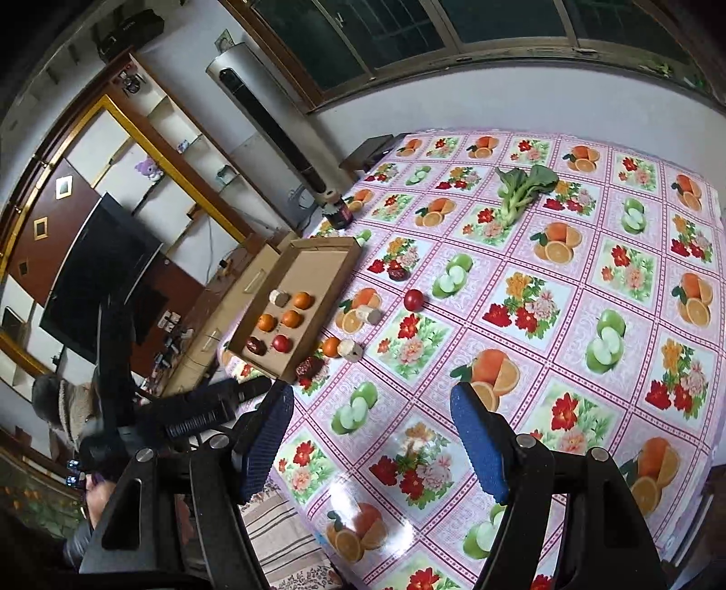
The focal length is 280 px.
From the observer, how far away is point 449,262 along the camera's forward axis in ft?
1.410

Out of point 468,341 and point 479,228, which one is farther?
point 479,228

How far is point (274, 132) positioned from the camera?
65.01 inches

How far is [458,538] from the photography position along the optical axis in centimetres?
21.3

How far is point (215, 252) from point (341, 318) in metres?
2.159

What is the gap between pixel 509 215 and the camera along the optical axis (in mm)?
392

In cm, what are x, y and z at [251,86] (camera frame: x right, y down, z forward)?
(-86.3, -163.7, 138.5)

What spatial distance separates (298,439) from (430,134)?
829 millimetres

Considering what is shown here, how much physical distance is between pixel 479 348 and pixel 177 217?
93.41 inches

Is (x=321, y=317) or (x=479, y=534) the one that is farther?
(x=321, y=317)

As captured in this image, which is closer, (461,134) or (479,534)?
(479,534)

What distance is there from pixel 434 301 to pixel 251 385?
0.287 metres

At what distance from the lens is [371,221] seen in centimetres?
60.3

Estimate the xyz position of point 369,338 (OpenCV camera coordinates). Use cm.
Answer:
(-0.2, 4.2, 43.1)

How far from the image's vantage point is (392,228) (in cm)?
55.1

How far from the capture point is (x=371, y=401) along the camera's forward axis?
0.368m

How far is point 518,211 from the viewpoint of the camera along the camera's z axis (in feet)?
1.311
